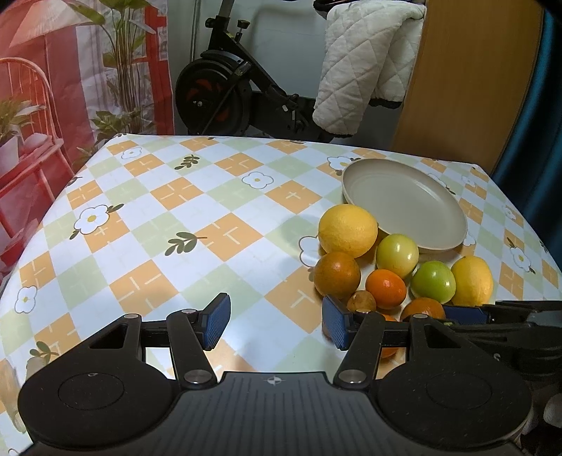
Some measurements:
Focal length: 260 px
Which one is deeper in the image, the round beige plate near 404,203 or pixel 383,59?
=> pixel 383,59
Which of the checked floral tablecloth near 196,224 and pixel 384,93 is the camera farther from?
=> pixel 384,93
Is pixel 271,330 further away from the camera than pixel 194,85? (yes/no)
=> no
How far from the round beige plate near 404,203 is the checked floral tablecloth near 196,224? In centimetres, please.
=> about 28.6 cm
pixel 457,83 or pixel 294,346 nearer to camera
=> pixel 294,346
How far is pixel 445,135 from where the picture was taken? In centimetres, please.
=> about 54.9 cm
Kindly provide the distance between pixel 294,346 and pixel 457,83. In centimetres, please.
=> about 67.9 cm
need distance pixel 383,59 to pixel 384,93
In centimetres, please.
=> about 12.3 cm
